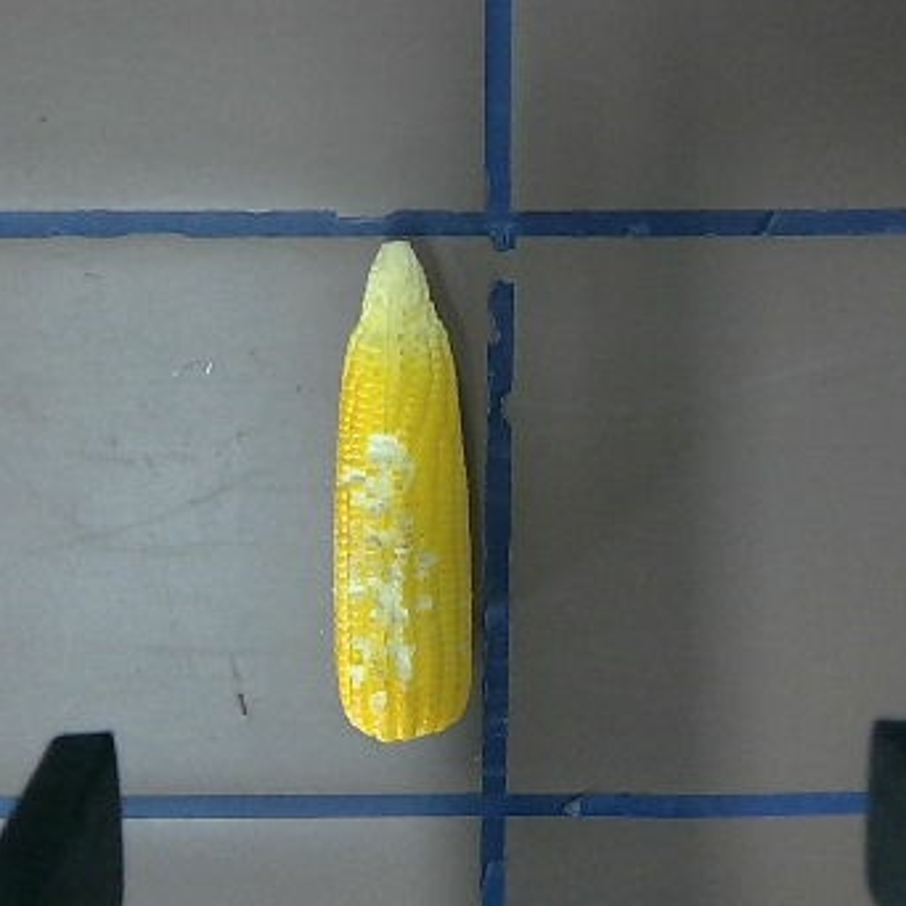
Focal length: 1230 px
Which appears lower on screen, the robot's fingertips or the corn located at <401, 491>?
the robot's fingertips
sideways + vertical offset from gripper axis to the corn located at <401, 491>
left 1.0 centimeters, then down 3.7 centimeters
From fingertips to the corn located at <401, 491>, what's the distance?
roughly 28.3 centimeters
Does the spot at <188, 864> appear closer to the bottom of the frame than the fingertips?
yes
